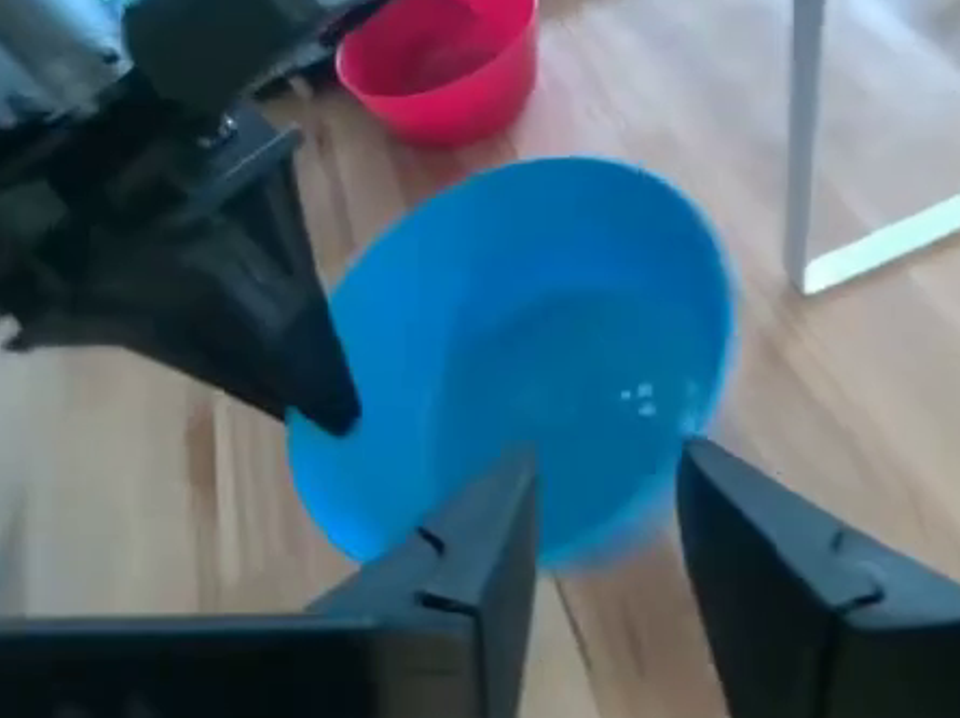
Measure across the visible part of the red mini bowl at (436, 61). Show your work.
Real size ≈ 11.5 cm
Edge pixels: (337, 56), (536, 56)
Size in the image = 536 - 337 = 199 px
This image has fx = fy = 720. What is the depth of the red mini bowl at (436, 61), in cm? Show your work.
Distance = focal length * real size / size in the image = 720 * 11.5 / 199 = 41.6 cm
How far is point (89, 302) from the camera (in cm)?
16.9
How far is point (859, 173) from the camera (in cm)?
32.3
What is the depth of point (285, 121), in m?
0.468
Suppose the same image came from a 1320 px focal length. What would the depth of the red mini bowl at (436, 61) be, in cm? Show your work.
Distance = focal length * real size / size in the image = 1320 * 11.5 / 199 = 76.3 cm
